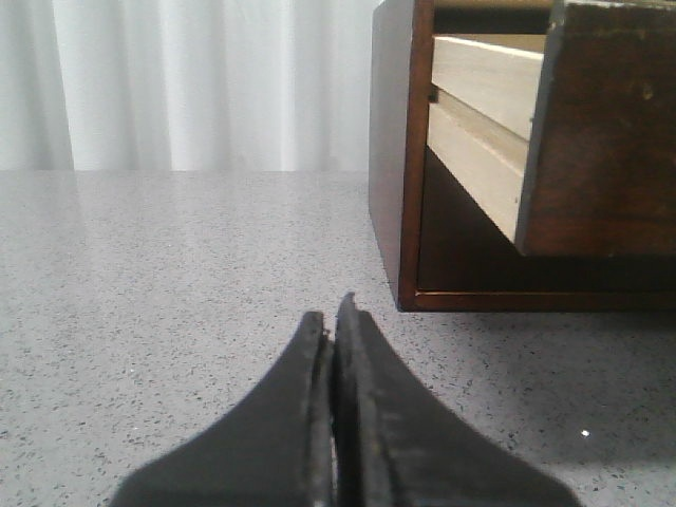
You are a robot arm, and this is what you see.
> In this picture, how far from the camera is the point at x=230, y=337? Reply in plain English.
The distance between the lens and the point at x=230, y=337 is 0.320 m.
> What's the distance from my viewpoint to the point at x=186, y=316? Reply in plain English.
From the viewpoint of this photo, the point at x=186, y=316 is 0.346 m away.
> Camera distance of the point at x=44, y=38? Reply in plain English.
The camera sees the point at x=44, y=38 at a depth of 0.694 m.
> How far is the point at x=298, y=45 from me, looking through this camera? Reply in plain English.
Seen from the camera, the point at x=298, y=45 lies at a depth of 0.702 m.
> How far is the point at x=468, y=289 from me, looking through this camera? Reply in plain English.
Measured from the camera, the point at x=468, y=289 is 0.346 m away.
> Find the distance between the point at x=596, y=268 and the camera. Reply in plain English.
Looking through the camera, the point at x=596, y=268 is about 0.342 m away.
